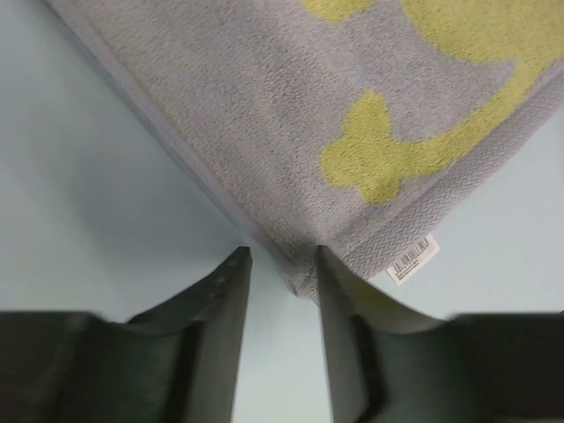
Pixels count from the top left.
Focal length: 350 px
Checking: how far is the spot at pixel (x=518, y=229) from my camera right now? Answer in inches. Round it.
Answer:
~8 inches.
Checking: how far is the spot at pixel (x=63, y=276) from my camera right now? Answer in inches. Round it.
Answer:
~5 inches.
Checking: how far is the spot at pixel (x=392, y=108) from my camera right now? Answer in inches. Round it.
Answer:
~6 inches.
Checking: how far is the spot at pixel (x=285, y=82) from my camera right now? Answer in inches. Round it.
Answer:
~5 inches.
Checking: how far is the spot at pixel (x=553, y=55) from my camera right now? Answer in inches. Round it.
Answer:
~6 inches.
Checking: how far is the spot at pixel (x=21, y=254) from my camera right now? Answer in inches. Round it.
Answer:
~5 inches.
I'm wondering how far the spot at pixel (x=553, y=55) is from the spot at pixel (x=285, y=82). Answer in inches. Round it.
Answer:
~5 inches.
